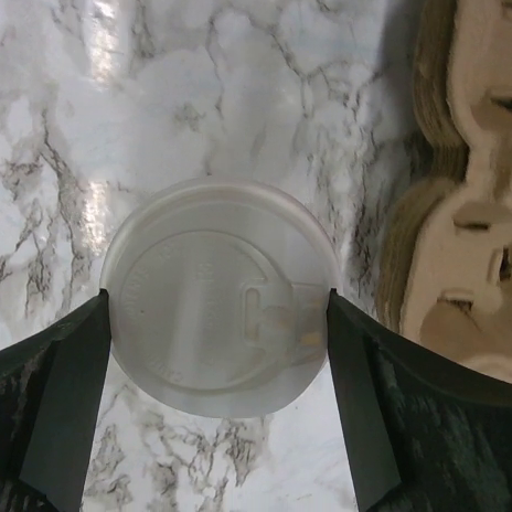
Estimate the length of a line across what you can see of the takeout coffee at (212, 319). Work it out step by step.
True size ≈ 8.5 cm
Edge pixels: (197, 413), (236, 181)
Size in the image = sqrt((236 - 197)^2 + (413 - 181)^2) = 235 px
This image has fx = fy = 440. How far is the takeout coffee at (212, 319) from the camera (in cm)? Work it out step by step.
Distance from the camera = focal length * true size / size in the image = 440 * 8.5 / 235 = 15.9 cm
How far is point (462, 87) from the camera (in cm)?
17.5
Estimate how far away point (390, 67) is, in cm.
24.1
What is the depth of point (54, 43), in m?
0.233
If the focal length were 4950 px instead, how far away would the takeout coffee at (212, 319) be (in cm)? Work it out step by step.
Distance from the camera = focal length * true size / size in the image = 4950 * 8.5 / 235 = 179.0 cm
